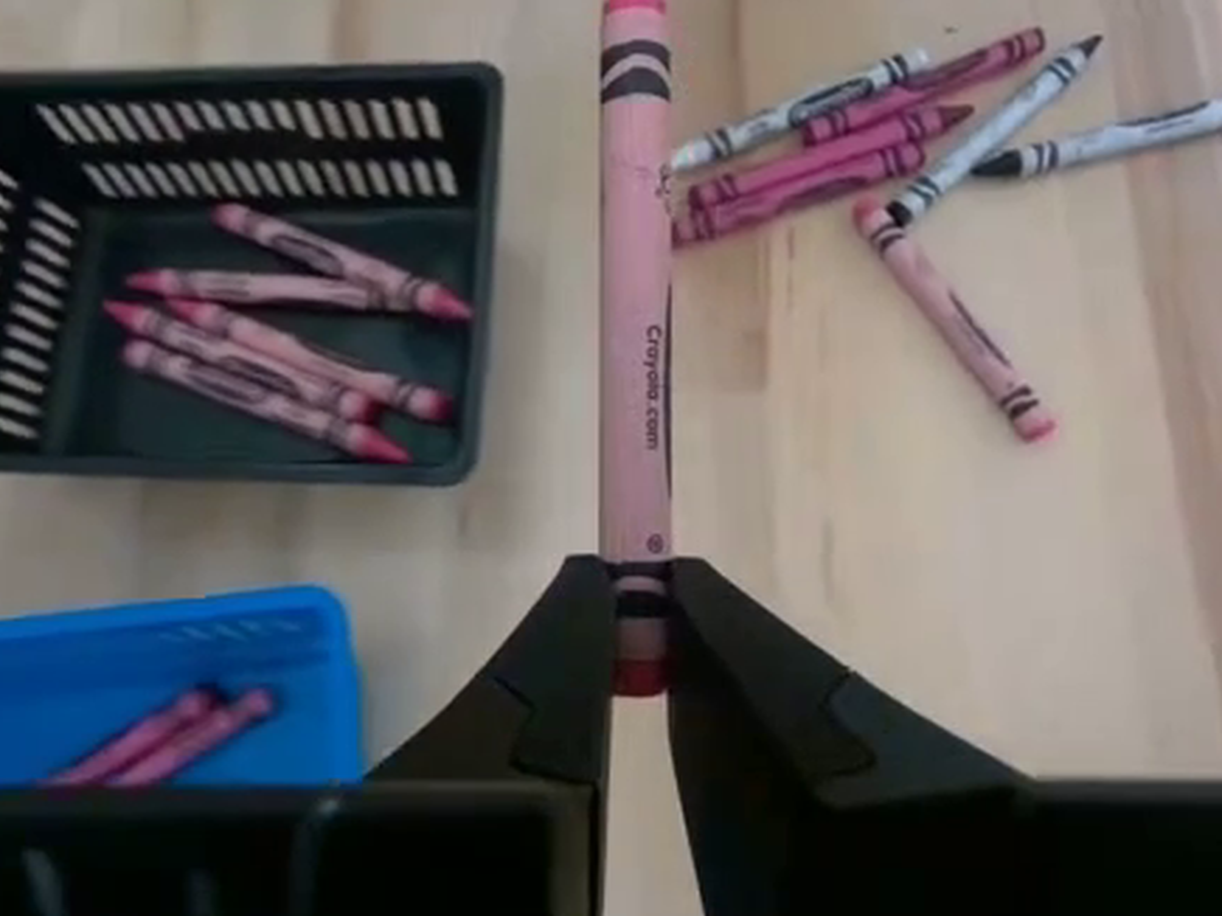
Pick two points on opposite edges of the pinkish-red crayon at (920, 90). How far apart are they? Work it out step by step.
Actual size ≈ 8.2 cm
Edge pixels: (803, 139), (1042, 40)
Size in pixels = √((1042 - 803)² + (139 - 40)²) = 259 px
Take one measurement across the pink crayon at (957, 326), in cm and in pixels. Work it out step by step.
Actual size ≈ 8.4 cm
Edge pixels: (860, 203), (1043, 435)
Size in pixels = √((1043 - 860)² + (435 - 203)²) = 295 px
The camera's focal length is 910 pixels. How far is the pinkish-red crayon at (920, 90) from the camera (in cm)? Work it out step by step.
Distance = focal length × actual size / size in pixels = 910 × 8.2 / 259 = 28.8 cm
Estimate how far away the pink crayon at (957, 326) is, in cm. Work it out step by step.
Distance = focal length × actual size / size in pixels = 910 × 8.4 / 295 = 25.9 cm
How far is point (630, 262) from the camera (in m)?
0.104
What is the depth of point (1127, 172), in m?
0.272
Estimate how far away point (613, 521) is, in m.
0.102
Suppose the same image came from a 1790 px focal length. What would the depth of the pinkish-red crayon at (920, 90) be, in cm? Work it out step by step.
Distance = focal length × actual size / size in pixels = 1790 × 8.2 / 259 = 56.7 cm
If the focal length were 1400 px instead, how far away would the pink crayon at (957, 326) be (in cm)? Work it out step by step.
Distance = focal length × actual size / size in pixels = 1400 × 8.4 / 295 = 39.9 cm
